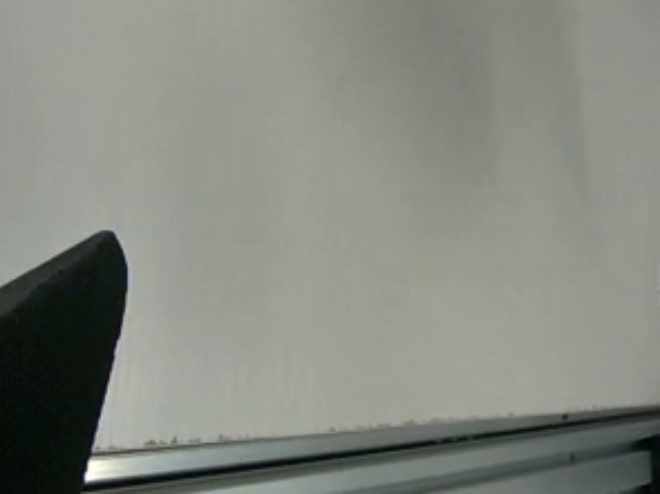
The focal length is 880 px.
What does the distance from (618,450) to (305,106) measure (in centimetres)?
32.5

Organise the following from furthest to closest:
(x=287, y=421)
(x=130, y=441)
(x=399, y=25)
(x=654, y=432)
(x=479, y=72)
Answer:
1. (x=654, y=432)
2. (x=479, y=72)
3. (x=399, y=25)
4. (x=287, y=421)
5. (x=130, y=441)

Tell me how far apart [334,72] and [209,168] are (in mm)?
89

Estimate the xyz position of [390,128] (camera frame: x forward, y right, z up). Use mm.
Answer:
(449, 31, 61)

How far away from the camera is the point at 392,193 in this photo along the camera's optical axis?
1.472 ft

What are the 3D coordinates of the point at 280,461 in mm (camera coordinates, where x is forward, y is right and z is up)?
(398, -21, -93)

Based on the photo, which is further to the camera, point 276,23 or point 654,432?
point 654,432

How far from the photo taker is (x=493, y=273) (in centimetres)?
49.8

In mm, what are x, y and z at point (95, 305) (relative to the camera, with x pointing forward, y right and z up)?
(139, -36, -9)

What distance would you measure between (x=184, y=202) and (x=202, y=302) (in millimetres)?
42

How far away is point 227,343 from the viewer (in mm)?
381

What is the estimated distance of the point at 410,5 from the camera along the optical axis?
464 millimetres

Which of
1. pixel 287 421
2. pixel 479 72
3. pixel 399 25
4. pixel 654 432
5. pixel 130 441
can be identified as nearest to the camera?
pixel 130 441

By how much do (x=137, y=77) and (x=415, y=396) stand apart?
0.692ft

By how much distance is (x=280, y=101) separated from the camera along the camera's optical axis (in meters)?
0.40

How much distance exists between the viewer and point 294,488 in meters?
0.40

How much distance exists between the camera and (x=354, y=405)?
42.6 centimetres

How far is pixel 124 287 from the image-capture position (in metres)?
0.15

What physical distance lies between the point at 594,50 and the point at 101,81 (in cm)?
36.4

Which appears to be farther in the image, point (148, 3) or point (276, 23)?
point (276, 23)

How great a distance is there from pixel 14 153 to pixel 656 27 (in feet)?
1.64

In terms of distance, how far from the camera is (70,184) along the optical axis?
33.9 cm
